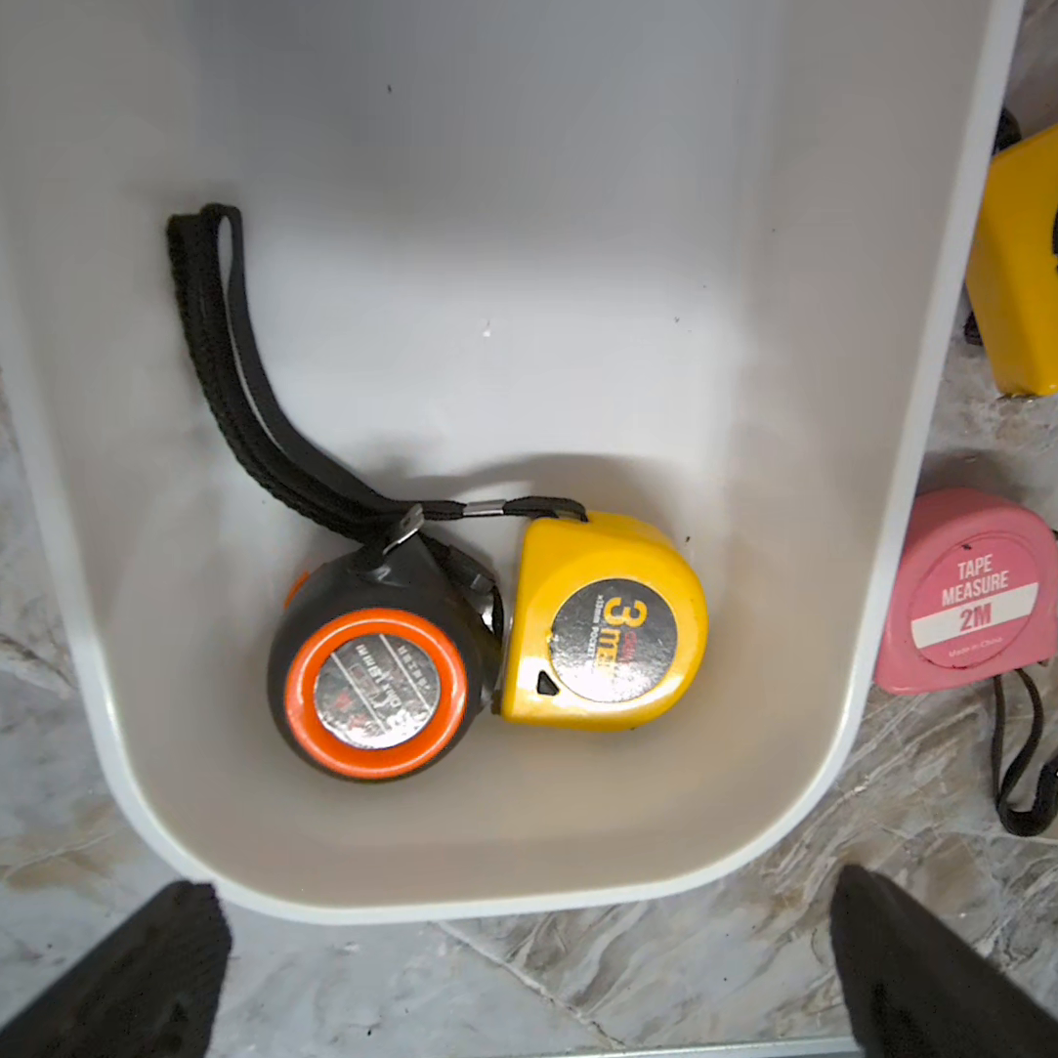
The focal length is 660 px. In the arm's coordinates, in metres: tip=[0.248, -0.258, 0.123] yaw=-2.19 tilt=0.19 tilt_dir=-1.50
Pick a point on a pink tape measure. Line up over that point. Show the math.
Pink tape measure: pixel (972, 625)
Where the gripper would land: (482, 624)
Error right in the picture ≈ 0.152 m
Error up in the picture ≈ -0.015 m
Picture right, in the arm's axes = (cos(yaw), sin(yaw)) = (cos(-2.19), sin(-2.19)) = (-0.580, -0.814)
Picture up, in the arm's axes = (-sin(yaw), cos(yaw)) = (0.814, -0.580)
Move = error right × picture right + error up × picture up = 0.152 × (-0.580, -0.814) + (-0.015) × (0.814, -0.580) = (-0.100, -0.115) m
Goal = tip + move = (0.248, -0.258) + (-0.100, -0.115) = (0.148, -0.373) m
Distance to move = √((-0.100)² + (-0.115)²) = 0.152 m
Lined up already (within 0.02 m)? 0.152 ≥ 0.02, so no
